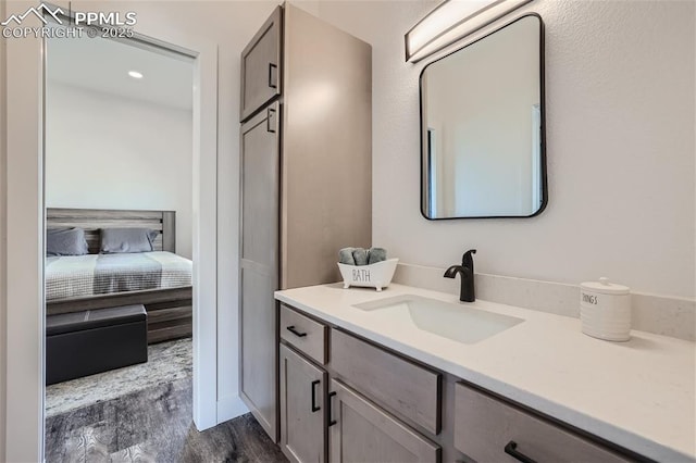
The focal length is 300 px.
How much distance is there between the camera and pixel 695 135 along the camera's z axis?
0.76m

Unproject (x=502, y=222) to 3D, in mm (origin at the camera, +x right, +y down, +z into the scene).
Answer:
(589, -35, 1148)

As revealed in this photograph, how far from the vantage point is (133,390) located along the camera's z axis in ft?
6.81

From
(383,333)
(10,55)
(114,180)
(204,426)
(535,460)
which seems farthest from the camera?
(114,180)

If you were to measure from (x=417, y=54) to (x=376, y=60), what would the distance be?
0.32 m

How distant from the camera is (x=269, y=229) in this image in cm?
141

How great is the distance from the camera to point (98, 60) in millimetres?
3254

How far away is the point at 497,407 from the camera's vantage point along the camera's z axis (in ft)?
1.93

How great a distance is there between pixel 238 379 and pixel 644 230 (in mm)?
1972

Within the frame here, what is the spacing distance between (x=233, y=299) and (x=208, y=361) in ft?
1.19

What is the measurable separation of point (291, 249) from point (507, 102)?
105 cm

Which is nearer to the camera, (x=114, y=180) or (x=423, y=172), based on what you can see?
(x=423, y=172)

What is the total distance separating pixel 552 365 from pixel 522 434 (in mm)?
160

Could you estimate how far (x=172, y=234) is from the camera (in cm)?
456

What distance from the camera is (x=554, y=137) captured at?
1007 mm

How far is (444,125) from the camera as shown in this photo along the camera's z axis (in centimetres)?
134

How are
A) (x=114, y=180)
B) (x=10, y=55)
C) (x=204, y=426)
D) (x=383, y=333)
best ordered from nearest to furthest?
1. (x=383, y=333)
2. (x=10, y=55)
3. (x=204, y=426)
4. (x=114, y=180)

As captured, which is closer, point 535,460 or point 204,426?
point 535,460

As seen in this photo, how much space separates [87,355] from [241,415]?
1.37 meters

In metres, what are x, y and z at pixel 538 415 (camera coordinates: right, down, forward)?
(0.34, 0.33, 0.54)

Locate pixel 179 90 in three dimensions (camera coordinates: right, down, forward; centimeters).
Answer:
(-225, -188, 404)

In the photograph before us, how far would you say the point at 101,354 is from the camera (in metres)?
2.29

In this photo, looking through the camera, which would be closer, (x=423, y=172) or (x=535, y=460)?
(x=535, y=460)
